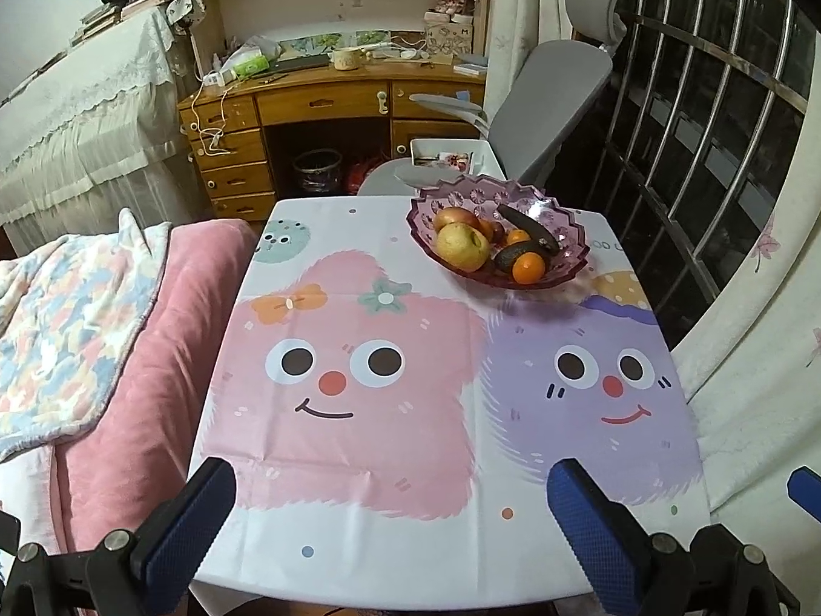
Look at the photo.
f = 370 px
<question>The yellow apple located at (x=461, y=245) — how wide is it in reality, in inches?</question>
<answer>3 inches</answer>
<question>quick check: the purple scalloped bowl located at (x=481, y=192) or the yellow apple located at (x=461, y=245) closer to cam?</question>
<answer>The yellow apple</answer>
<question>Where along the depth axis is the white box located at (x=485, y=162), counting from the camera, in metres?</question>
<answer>1.00 metres</answer>
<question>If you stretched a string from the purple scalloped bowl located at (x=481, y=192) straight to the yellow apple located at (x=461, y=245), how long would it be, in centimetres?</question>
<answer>20 centimetres</answer>
